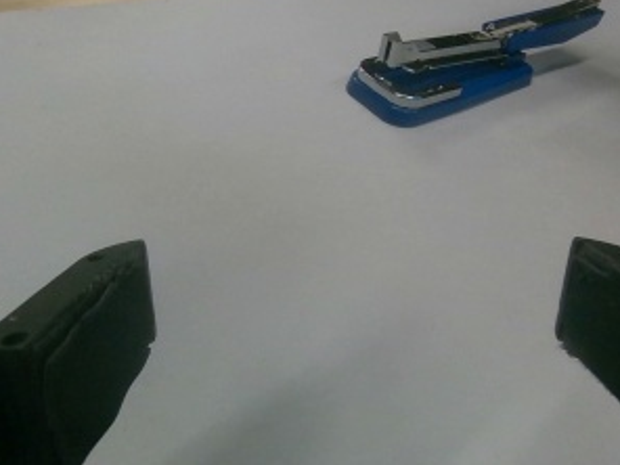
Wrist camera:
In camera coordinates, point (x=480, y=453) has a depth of 140 millimeters.
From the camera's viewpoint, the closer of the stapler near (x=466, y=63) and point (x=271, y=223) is point (x=271, y=223).
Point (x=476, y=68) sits 296 millimeters from the camera.
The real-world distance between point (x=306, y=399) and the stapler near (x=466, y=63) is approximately 233 millimeters.
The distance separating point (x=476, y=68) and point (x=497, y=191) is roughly 109 millimeters.
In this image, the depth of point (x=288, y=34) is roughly 336 millimeters.
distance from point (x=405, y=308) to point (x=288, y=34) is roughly 244 millimeters
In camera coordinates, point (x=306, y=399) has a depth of 147 millimeters.
